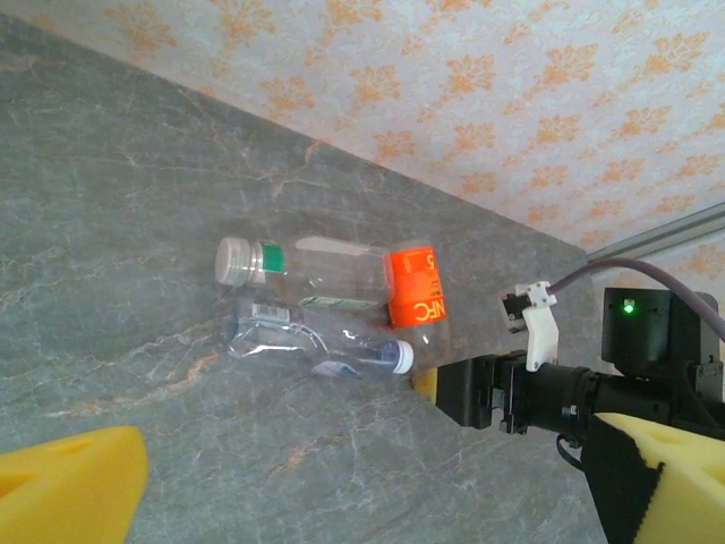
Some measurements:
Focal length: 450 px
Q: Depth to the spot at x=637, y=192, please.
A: 63.3 cm.
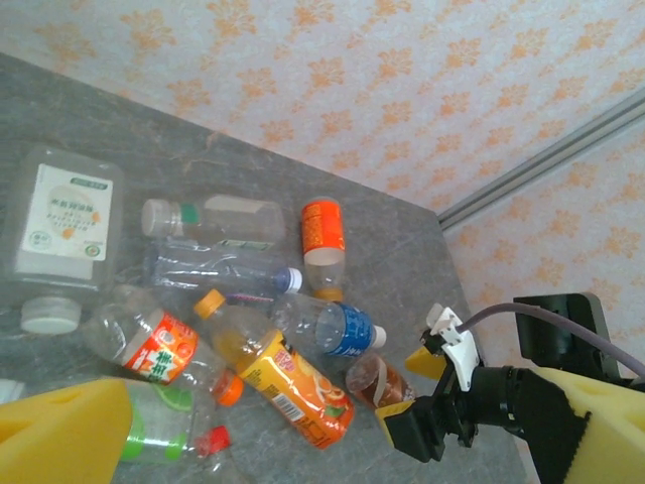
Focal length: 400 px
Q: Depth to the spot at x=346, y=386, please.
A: 51.5 cm.
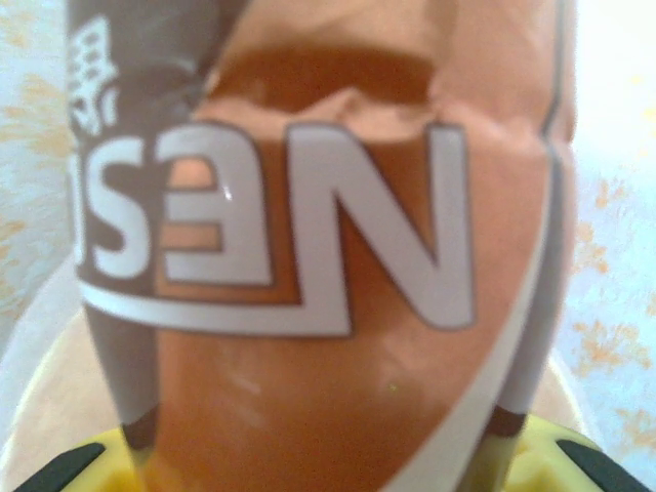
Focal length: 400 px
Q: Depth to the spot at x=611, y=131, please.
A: 25.1 cm.
